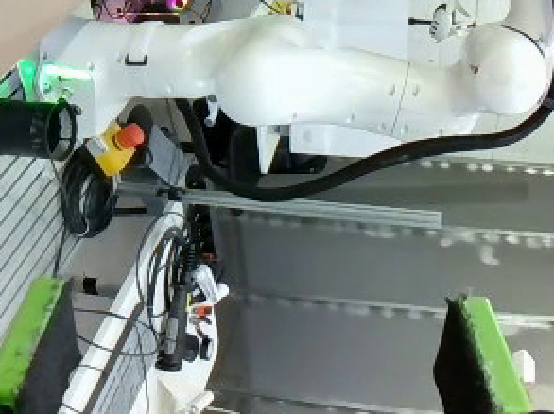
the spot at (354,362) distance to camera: 3.157 meters
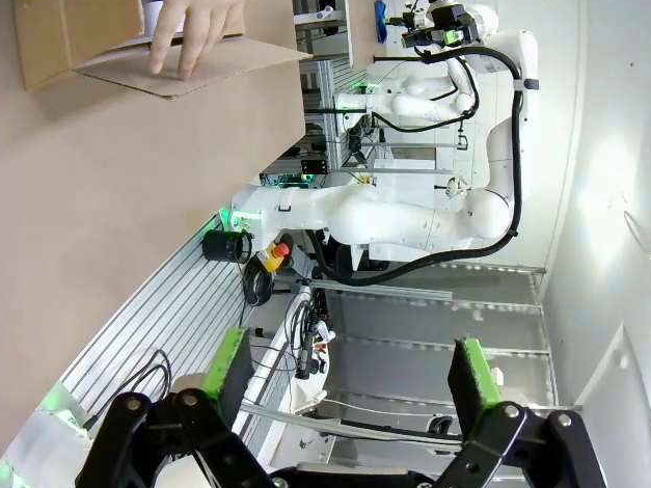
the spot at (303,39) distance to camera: 2.984 meters
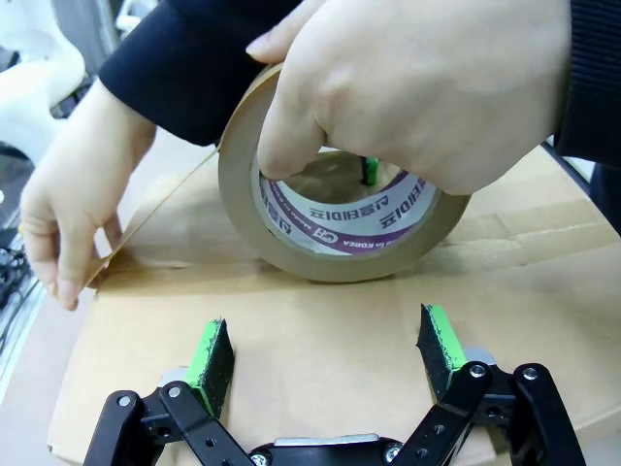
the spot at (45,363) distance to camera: 0.271 meters
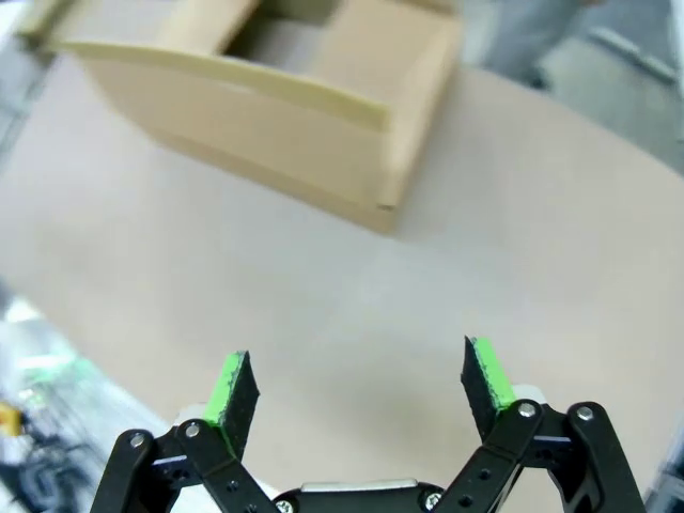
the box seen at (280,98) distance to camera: 0.251 meters
